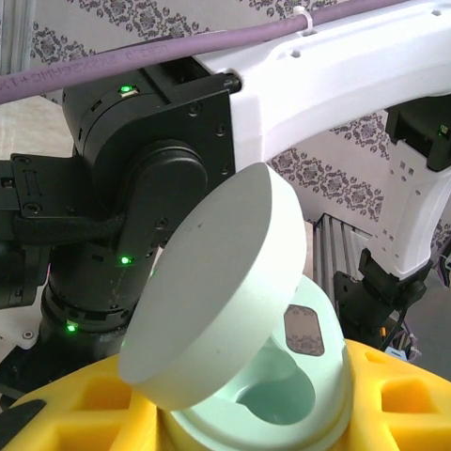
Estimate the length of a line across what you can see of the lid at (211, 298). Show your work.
Physical size ~ 4.7 cm
Endpoints: (144, 393), (291, 188)
Size in the image = sqrt((291 - 144)**2 + (393 - 188)**2) = 252 px
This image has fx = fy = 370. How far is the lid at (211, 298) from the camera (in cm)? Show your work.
Depth = focal length * physical size / size in the image = 370 * 4.7 / 252 = 6.9 cm
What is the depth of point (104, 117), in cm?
14.7
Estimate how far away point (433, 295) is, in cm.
74.3
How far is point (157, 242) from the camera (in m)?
0.177
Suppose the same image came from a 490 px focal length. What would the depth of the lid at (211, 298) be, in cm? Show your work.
Depth = focal length * physical size / size in the image = 490 * 4.7 / 252 = 9.1 cm
